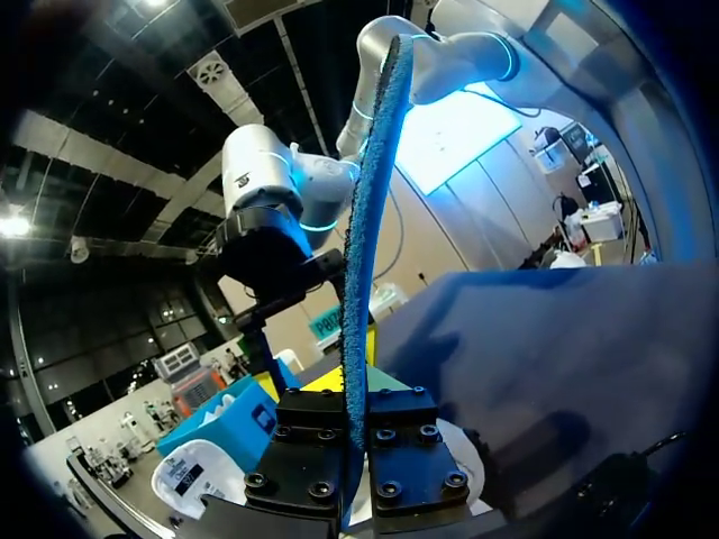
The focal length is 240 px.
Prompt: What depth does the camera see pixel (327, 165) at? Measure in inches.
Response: About 13.6 in from the camera.

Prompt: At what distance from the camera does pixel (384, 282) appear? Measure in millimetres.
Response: Roughly 2105 mm.

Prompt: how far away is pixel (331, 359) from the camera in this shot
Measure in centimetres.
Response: The depth is 85.3 cm.

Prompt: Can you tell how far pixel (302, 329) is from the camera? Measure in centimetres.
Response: Pixel (302, 329) sits about 232.9 cm away.

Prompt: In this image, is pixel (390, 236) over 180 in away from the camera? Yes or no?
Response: no

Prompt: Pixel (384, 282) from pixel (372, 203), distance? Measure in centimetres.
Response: The distance is about 205.9 cm.

